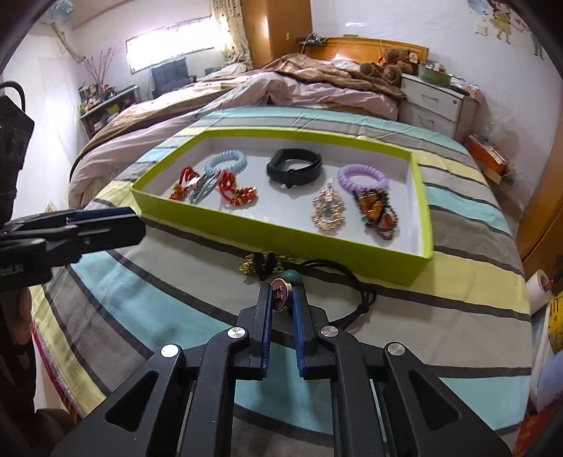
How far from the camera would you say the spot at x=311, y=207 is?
19.0cm
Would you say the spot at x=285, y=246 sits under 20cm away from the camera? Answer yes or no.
Yes
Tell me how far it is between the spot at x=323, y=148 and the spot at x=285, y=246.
15.0cm
